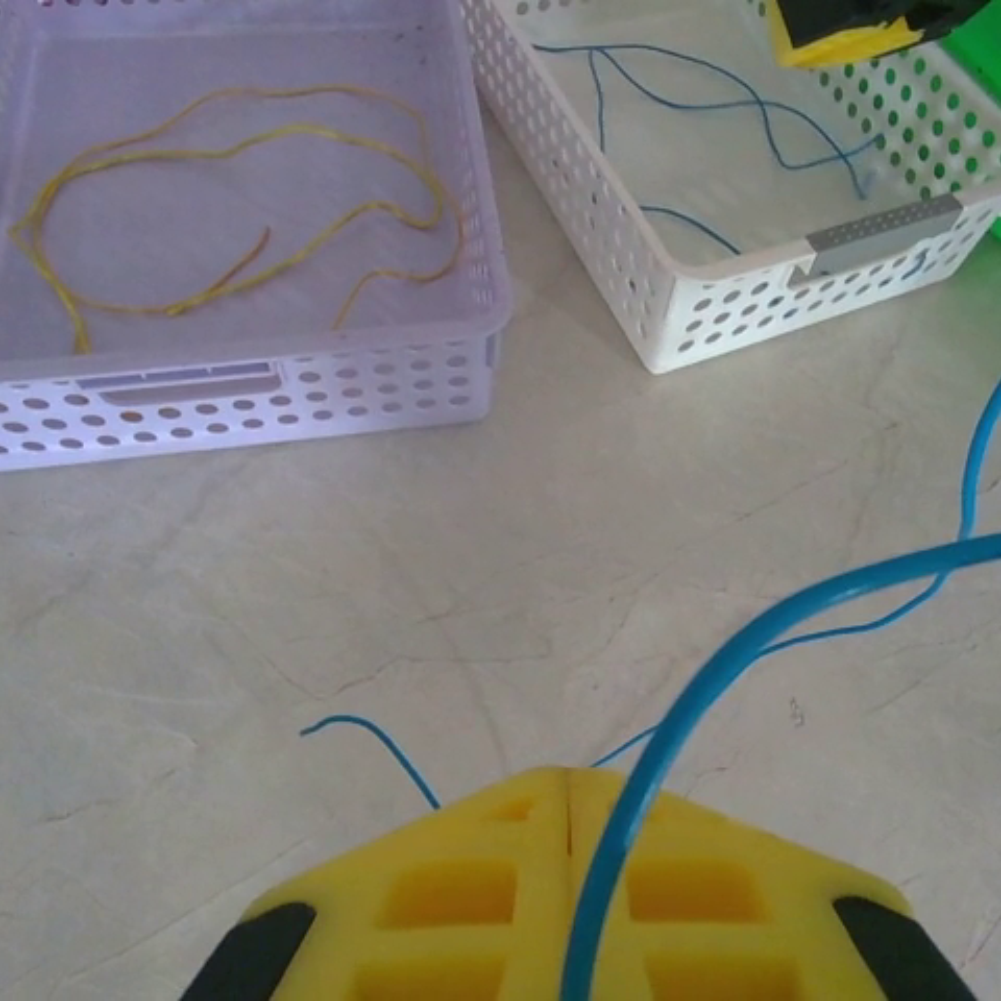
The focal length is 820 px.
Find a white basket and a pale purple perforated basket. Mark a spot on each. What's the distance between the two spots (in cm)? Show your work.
White basket: pixel (947, 165), depth ≈ 43.3 cm
Pale purple perforated basket: pixel (17, 82), depth ≈ 45.6 cm
Offset in the image plane ≈ 51.5 cm
Depth offset = 45.6 - 43.3 = 2.3 cm
Distance = √(offset in the image plane² + depth offset²) = √(51.5² + 2.3²) = 51.6 cm
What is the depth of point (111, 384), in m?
0.299
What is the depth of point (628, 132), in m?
0.486
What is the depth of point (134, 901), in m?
0.285
